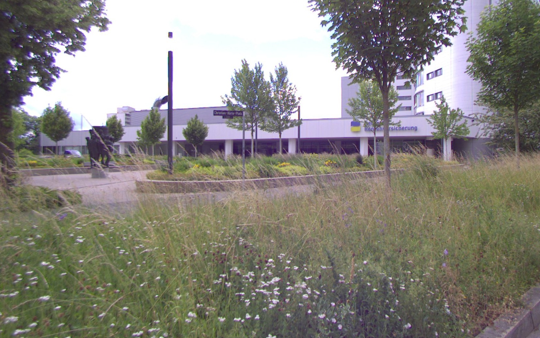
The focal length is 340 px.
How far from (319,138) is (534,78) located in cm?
4079

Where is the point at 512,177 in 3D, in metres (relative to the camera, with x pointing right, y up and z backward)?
(5.77, -0.20, -7.86)

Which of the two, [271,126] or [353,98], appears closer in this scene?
[353,98]

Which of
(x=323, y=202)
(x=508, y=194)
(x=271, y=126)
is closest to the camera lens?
(x=323, y=202)

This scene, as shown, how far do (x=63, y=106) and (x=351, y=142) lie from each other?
39.8 meters

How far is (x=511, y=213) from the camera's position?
5871 millimetres

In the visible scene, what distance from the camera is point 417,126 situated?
40230 mm

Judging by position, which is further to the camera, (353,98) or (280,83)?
(280,83)

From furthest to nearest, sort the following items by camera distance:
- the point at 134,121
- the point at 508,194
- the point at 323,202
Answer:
the point at 134,121, the point at 508,194, the point at 323,202

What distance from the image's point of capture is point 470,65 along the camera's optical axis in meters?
12.3

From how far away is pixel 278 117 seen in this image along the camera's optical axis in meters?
24.1

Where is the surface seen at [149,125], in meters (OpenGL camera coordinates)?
(-12.20, 4.31, -35.52)

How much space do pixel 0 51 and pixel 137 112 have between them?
198ft

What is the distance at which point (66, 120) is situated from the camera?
1280 inches

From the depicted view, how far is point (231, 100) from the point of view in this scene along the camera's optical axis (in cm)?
2159

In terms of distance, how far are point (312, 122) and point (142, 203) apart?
41.4 m

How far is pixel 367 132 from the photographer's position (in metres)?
42.5

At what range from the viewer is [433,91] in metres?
49.9

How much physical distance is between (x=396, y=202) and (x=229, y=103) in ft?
52.7

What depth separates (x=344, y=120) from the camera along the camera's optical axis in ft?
143

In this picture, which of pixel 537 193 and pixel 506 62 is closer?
pixel 537 193

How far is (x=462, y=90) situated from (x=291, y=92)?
32434mm

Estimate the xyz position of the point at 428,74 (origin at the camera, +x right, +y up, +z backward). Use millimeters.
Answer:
(24426, 14013, -51153)
